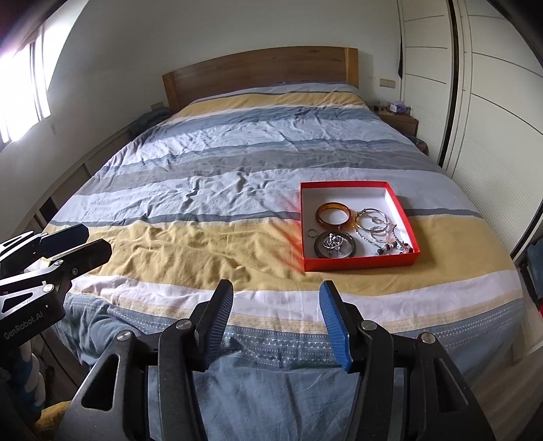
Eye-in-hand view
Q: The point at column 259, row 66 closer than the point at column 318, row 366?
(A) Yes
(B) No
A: B
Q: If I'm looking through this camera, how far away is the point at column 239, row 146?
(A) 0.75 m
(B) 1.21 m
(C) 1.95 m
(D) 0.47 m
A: A
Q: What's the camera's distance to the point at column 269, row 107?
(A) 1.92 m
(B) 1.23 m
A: B
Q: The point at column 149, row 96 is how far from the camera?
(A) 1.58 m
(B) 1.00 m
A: A
